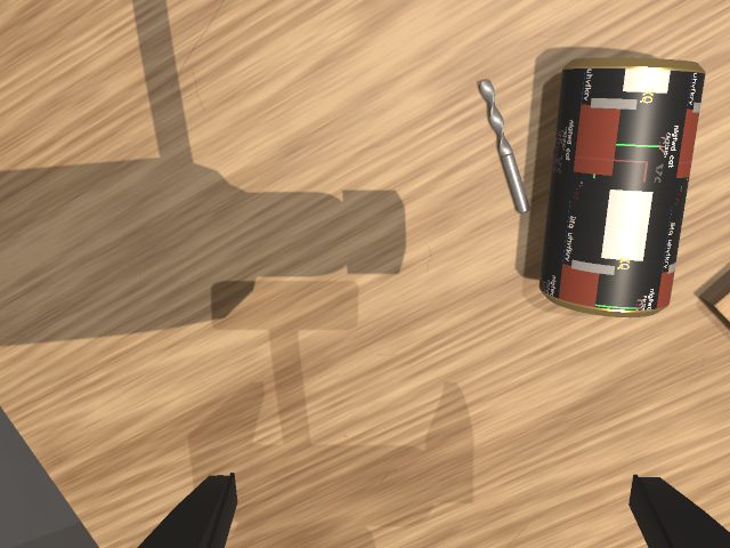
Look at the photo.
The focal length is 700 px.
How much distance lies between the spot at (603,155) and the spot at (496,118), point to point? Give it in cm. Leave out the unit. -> 7.3
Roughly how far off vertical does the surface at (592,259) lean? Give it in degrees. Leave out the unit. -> 62
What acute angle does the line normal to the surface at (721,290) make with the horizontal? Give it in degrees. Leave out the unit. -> 1
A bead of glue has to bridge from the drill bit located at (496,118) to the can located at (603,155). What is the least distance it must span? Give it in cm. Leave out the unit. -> 1.4
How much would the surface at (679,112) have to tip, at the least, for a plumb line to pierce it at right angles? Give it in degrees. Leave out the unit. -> 27
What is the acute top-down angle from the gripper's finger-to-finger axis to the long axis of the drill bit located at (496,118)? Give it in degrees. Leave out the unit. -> 71
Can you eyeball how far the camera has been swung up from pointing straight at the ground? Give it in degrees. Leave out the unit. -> 14
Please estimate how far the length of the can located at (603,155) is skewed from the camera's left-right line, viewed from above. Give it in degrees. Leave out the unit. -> 88
